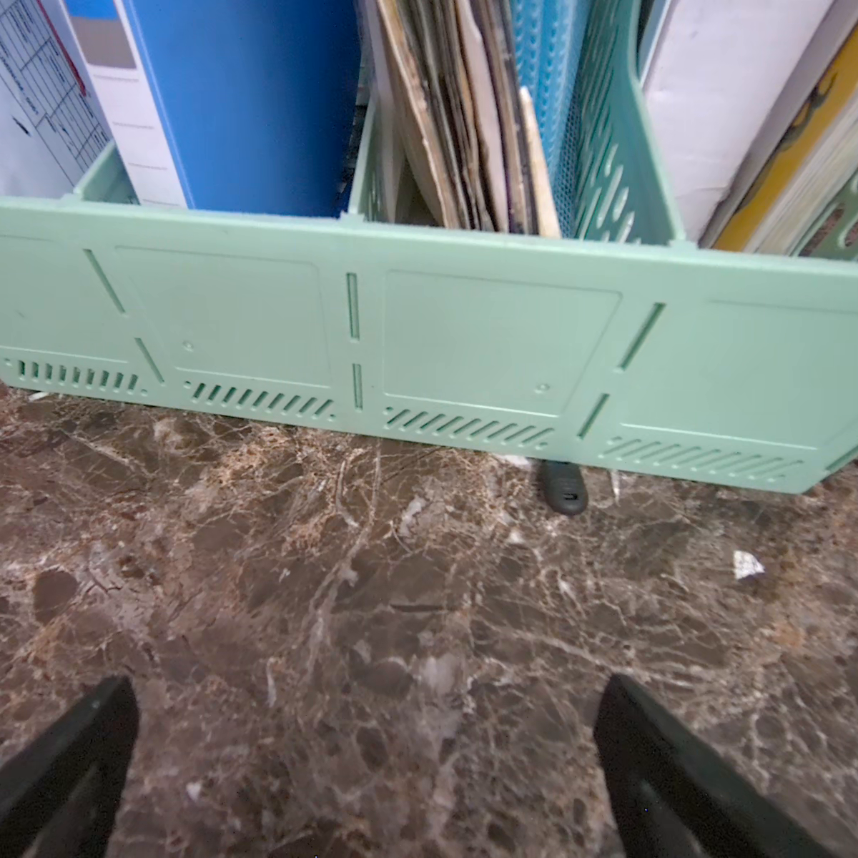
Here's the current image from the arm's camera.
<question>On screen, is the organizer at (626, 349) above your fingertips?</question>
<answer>Yes.</answer>
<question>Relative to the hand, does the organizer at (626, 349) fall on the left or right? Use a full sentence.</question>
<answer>The organizer at (626, 349) lies to the gripper's right.</answer>
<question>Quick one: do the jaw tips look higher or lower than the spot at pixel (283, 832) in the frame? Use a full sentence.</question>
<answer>The jaw tips are higher in the frame.</answer>
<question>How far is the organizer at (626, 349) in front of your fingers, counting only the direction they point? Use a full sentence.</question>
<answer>The remaining forward travel before the fingers are even with the organizer at (626, 349) is 6.8 cm.</answer>
